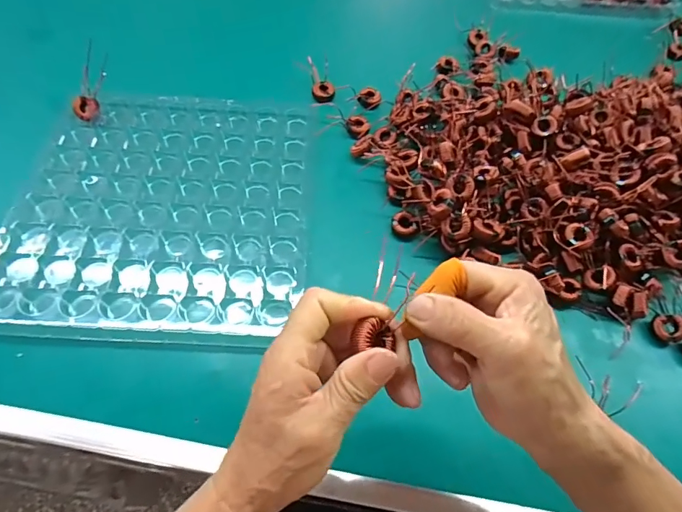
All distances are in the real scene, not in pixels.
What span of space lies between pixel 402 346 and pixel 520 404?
0.218 feet

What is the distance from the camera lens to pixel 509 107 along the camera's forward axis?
47.3cm

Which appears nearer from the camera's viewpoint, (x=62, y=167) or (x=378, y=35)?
(x=62, y=167)

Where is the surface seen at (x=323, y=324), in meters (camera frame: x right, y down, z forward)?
(-0.010, 0.037, 0.238)

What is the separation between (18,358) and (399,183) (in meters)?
0.376

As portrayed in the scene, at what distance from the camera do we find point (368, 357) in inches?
8.79

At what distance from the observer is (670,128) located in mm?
451

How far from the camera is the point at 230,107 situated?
1.660ft

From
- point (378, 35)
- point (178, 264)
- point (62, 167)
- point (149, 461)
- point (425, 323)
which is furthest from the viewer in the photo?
point (378, 35)

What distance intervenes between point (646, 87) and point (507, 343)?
1.603ft

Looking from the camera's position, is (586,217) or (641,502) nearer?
(641,502)

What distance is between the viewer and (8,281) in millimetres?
383

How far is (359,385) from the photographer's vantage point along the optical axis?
0.732 feet

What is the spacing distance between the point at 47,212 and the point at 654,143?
589 millimetres

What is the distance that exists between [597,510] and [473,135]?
0.349 meters

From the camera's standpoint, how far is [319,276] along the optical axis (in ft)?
1.382

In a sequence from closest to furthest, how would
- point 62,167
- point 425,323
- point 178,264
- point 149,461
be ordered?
point 425,323, point 149,461, point 178,264, point 62,167

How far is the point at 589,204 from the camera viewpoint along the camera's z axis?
420 mm

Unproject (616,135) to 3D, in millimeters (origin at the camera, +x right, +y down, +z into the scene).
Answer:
(283, -124, 458)

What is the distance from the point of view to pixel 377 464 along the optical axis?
360 millimetres

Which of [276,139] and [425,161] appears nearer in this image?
[425,161]

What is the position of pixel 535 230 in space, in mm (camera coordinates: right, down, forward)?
(187, -24, 429)

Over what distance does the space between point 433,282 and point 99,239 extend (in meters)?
0.328
